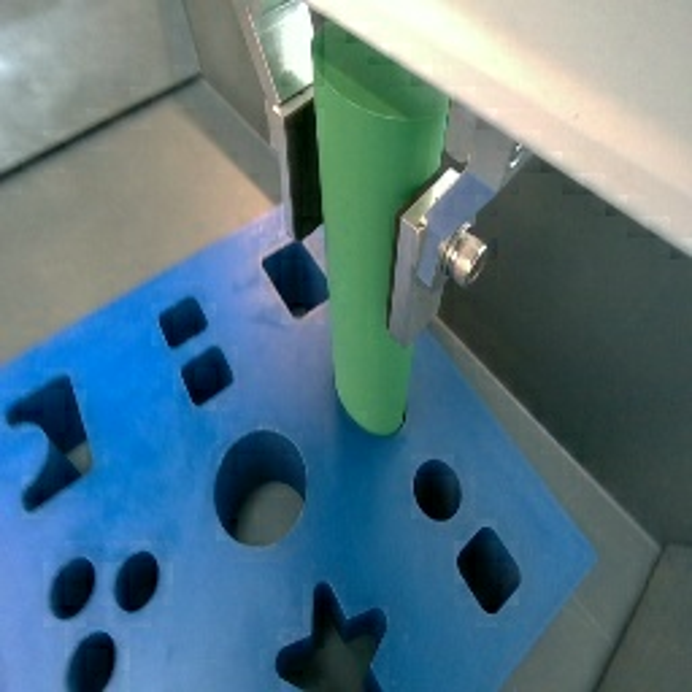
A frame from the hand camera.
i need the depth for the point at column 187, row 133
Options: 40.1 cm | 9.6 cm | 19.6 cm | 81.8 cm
40.1 cm

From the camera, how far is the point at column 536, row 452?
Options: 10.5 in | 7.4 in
10.5 in

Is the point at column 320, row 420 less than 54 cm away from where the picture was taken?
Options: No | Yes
Yes

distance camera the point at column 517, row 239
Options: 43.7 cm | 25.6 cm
25.6 cm

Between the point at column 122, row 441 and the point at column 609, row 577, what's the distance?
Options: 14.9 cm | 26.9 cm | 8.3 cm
26.9 cm

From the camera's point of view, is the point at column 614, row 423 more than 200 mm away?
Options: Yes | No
Yes

